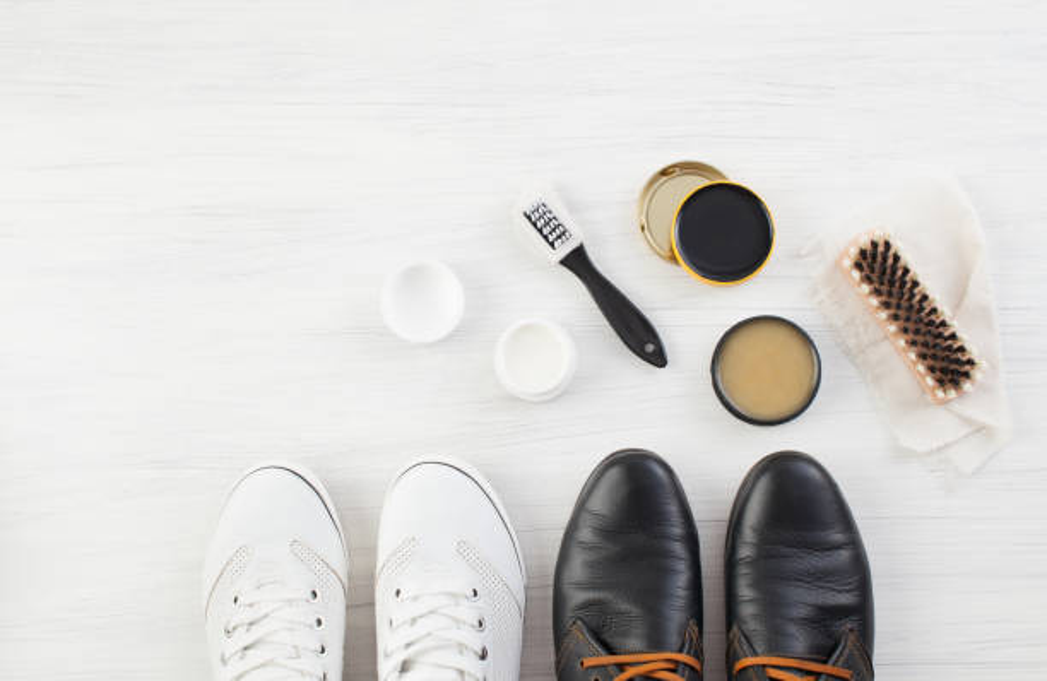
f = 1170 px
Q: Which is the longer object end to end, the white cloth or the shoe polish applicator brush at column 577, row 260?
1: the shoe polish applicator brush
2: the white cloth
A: 2
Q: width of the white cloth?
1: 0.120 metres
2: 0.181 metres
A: 1
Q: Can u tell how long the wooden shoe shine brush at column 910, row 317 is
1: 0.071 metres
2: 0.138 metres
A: 2
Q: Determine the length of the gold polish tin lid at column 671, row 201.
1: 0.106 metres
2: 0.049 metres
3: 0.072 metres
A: 3
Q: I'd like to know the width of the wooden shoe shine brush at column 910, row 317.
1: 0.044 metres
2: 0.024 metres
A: 1
